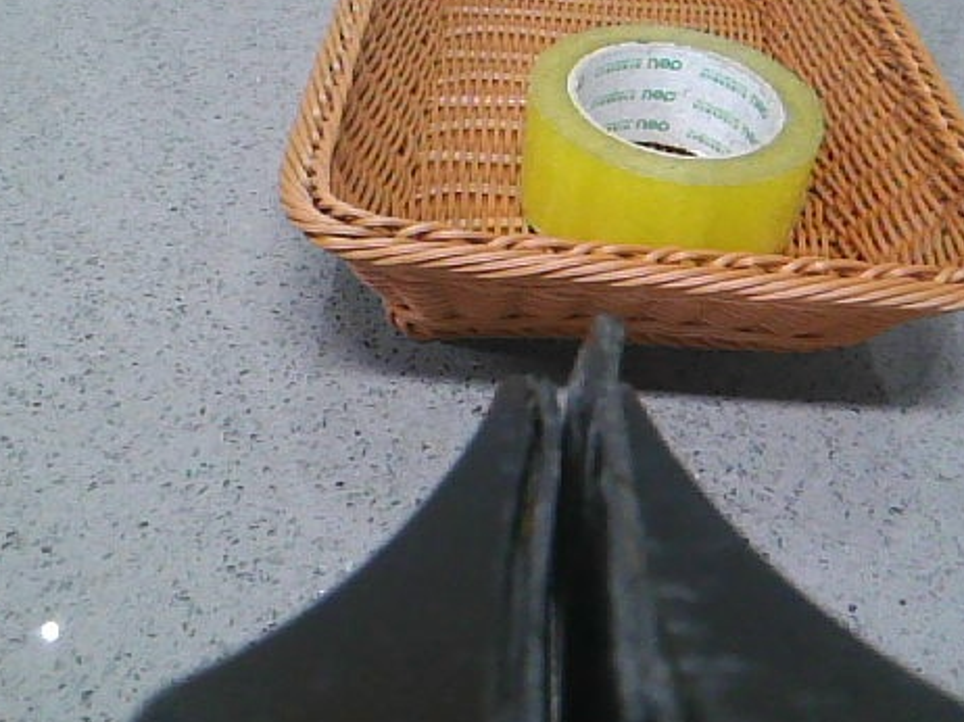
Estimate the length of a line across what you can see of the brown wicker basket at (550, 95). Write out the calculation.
Actual size ≈ 24.3 cm
Edges: (310, 87), (959, 109)
Apparent size = sqrt((959 - 310)^2 + (109 - 87)^2) = 649 px
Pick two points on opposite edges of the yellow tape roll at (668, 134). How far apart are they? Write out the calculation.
Actual size ≈ 10.3 cm
Edges: (527, 123), (816, 150)
Apparent size = sqrt((816 - 527)^2 + (150 - 123)^2) = 290 px
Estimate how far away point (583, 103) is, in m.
0.405
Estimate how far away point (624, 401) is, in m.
0.108
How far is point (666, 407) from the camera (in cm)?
34.7
